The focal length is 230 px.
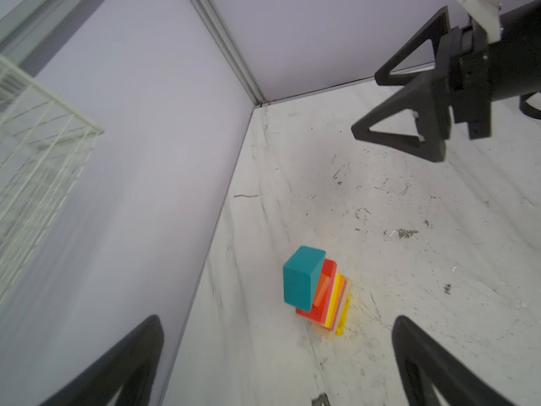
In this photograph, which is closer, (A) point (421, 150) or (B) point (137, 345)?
(B) point (137, 345)

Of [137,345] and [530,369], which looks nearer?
[137,345]

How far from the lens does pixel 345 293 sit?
11.74 inches

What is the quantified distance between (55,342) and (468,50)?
0.518m

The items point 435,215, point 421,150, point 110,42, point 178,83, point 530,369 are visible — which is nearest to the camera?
point 421,150

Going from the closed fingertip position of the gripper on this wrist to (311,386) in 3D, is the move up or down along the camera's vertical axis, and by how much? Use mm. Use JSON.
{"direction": "down", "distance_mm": 187}

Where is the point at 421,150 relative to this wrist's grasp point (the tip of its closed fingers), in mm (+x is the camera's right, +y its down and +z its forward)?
(122, -90, 89)

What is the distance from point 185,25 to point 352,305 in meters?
0.607

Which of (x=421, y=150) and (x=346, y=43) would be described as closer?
(x=421, y=150)

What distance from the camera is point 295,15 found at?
0.503m

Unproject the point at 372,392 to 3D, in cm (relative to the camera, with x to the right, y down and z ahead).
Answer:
(12.8, 22.1, 28.3)

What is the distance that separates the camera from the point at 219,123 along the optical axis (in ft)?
1.878

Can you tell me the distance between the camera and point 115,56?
37.7 cm

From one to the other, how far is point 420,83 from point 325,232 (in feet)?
0.921

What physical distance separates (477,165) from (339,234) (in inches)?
9.12

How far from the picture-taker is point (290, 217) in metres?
0.451

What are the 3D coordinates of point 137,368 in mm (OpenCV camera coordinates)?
(-46, 54, 82)

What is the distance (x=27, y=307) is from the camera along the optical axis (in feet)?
0.956

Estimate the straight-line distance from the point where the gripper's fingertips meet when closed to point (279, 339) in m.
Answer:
0.306

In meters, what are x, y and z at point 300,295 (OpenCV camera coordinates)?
(0.029, 0.083, 0.219)

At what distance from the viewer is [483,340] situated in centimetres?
25.6

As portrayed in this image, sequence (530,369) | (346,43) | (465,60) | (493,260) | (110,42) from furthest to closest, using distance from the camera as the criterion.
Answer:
(346,43) > (110,42) > (493,260) > (530,369) > (465,60)

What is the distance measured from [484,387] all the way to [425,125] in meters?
0.159

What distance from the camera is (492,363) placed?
0.805 ft

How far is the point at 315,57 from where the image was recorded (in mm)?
568

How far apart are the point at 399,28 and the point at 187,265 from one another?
64.3 cm

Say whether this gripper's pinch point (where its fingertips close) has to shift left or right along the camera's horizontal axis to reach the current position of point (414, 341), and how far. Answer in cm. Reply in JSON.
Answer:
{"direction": "right", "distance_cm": 4.8}
